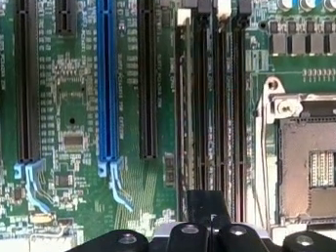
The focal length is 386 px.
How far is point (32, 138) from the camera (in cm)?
19.4
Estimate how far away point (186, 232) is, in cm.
11.0
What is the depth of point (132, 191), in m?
0.205
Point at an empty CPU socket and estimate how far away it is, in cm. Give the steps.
Location: (322, 167)
Edges: (322, 118), (322, 219)
Size in the image = 219 - 118 = 101 px
Physical size ≈ 5.6 cm
Depth = focal length · physical size / size in the image = 386 · 5.6 / 101 = 21.4 cm
